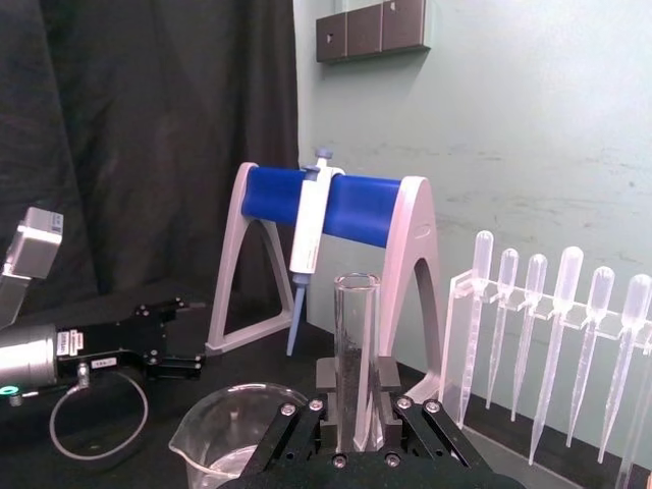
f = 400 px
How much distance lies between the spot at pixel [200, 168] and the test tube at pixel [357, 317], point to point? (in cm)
about 79.2 centimeters
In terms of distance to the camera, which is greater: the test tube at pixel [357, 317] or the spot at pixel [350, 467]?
the test tube at pixel [357, 317]
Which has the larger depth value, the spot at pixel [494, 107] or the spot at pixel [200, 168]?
the spot at pixel [200, 168]
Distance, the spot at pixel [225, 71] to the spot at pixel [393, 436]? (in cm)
about 85.8 centimeters
